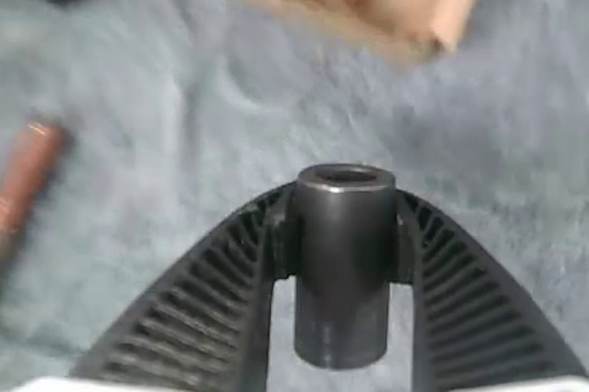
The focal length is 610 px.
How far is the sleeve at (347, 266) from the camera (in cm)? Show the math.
Physical size: about 2.1 cm
Edges: (287, 264), (398, 269)
Size in the image = sqrt((398 - 287)^2 + (269 - 264)^2) = 111 px
Distance = focal length * physical size / size in the image = 610 * 2.1 / 111 = 11.5 cm
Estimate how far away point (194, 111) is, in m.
0.154
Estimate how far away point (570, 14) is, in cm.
16.4
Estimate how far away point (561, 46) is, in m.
0.163
